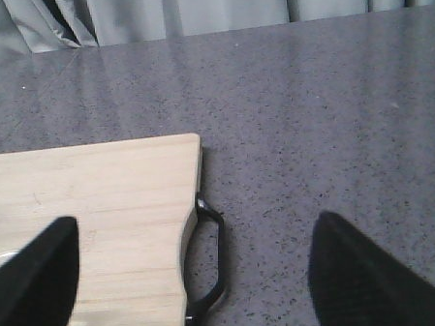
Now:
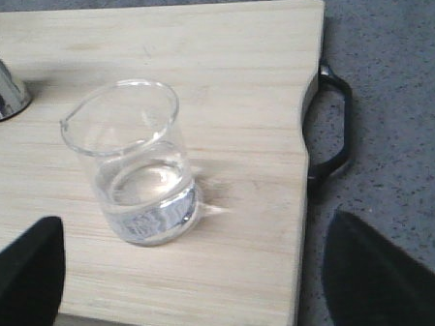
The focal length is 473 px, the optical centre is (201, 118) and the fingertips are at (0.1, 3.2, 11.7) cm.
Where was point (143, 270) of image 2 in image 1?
out of view
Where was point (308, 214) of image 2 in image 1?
out of view
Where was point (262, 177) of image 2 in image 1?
[143, 324]
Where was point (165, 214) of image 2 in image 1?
out of view
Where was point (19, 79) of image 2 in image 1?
out of view
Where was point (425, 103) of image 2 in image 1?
[287, 226]
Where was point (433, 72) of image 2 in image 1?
[292, 195]
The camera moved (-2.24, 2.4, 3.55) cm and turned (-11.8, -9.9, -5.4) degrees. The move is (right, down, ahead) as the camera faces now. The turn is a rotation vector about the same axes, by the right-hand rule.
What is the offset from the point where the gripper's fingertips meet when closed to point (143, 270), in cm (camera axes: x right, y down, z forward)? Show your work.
In image 1: out of view, so can't triangulate
Depth by eye ~ 20.3 cm
Right of the camera = (x - centre x) * depth / focal length = (143 - 201) * 20.3 / 473 = -2.5 cm
Down from the camera = (y - centre y) * depth / focal length = (270 - 118) * 20.3 / 473 = 6.5 cm
Offset = (right, down, depth) - fingertips = (-2.5, 6.5, 20.3) - (0.1, 3.2, 11.7) = (-2.6, 3.3, 8.6) cm
Would the fingertips close on that exact spot? no
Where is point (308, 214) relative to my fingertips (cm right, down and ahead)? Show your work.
In image 1: out of view, so can't triangulate
Depth by eye ~ 23.4 cm
Right of the camera = (x - centre x) * depth / focal length = (308 - 201) * 23.4 / 473 = 5.3 cm
Down from the camera = (y - centre y) * depth / focal length = (214 - 118) * 23.4 / 473 = 4.7 cm
Offset = (right, down, depth) - fingertips = (5.3, 4.7, 23.4) - (0.1, 3.2, 11.7) = (5.2, 1.5, 11.7) cm
Would the fingertips close on that exact spot? no
